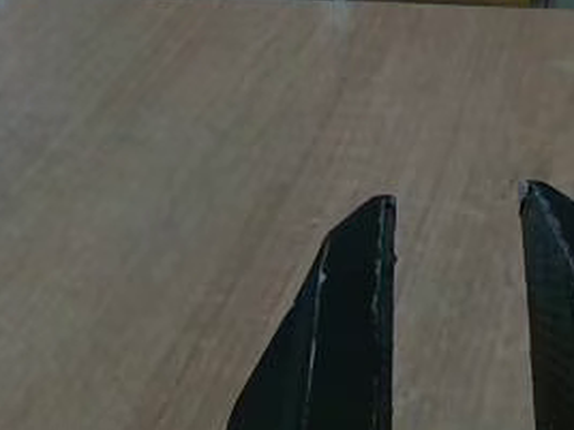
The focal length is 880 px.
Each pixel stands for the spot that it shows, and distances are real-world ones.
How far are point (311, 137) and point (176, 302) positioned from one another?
3.76 inches

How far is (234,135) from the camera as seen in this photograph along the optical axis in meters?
0.384

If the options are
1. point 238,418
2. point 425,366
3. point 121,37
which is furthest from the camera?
point 121,37

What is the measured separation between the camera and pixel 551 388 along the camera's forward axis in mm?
86

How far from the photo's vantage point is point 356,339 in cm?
7.9

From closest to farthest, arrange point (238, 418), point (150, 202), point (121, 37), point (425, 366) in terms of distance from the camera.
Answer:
point (238, 418)
point (425, 366)
point (150, 202)
point (121, 37)

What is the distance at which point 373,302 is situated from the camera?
83 mm

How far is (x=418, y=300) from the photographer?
0.302m

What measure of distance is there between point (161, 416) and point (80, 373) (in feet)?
0.120

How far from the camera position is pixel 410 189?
1.120 ft

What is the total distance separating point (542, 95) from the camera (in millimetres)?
366

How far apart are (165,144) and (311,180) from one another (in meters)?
0.073

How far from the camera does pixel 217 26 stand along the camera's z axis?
451 mm

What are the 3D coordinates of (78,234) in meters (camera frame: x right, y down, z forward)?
(-0.081, 0.007, 0.357)

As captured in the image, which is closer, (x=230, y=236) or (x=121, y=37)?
(x=230, y=236)

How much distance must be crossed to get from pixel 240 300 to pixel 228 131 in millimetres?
97

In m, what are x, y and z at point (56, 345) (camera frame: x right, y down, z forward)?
(-0.078, 0.044, 0.317)

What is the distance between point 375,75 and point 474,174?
81mm

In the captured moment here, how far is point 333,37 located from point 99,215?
143 mm

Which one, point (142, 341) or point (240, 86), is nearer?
point (142, 341)

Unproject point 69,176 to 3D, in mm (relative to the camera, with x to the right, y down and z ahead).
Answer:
(-91, -17, 385)

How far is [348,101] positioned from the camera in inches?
15.25
